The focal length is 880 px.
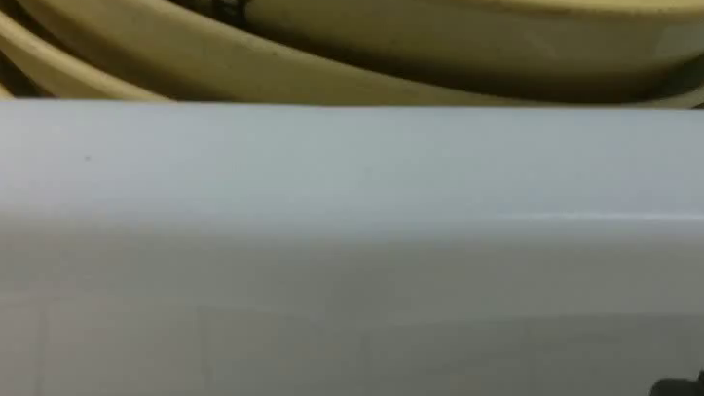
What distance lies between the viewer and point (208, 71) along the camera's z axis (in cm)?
18.1

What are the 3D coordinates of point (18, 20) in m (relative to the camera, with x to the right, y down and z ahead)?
(-0.076, -0.040, 0.207)

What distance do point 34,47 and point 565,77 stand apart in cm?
11.4

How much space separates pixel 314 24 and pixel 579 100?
0.061m

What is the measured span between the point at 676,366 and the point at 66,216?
0.106m

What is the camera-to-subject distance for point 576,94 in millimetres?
187

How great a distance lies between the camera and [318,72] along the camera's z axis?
6.82 inches

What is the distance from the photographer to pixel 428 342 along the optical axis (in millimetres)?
151

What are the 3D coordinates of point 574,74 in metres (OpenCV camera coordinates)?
(0.046, -0.026, 0.180)

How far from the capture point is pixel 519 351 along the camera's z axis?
15.3 cm

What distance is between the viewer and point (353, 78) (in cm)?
17.4

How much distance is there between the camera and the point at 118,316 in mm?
146

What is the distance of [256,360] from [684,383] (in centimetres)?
7.6

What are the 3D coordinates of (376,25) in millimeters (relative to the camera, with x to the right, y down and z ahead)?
(5, -33, 167)

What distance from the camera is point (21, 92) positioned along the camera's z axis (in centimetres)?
22.3

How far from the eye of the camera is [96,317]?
0.146m
